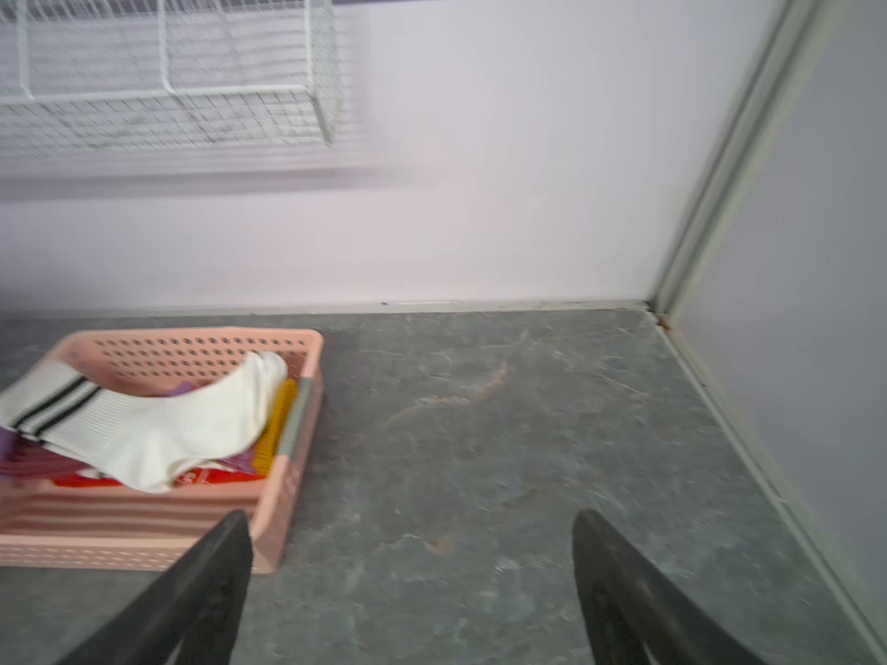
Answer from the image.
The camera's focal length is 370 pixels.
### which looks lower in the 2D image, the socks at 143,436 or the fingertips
The fingertips are lower in the 2D image.

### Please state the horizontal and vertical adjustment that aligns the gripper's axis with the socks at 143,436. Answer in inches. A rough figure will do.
Aligning the claw with the socks at 143,436 in gripper coordinates takes 10 in to the left and 7 in down.

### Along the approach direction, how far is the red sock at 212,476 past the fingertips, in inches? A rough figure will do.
8 in ahead.

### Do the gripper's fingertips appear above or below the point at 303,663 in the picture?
The gripper's fingertips appear above the point at 303,663 in the picture.

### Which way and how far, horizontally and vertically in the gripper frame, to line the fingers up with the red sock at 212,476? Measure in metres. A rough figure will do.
Shift 0.20 m to the left and 0.21 m down.

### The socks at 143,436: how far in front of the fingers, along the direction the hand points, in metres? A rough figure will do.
That'd be 0.21 m.

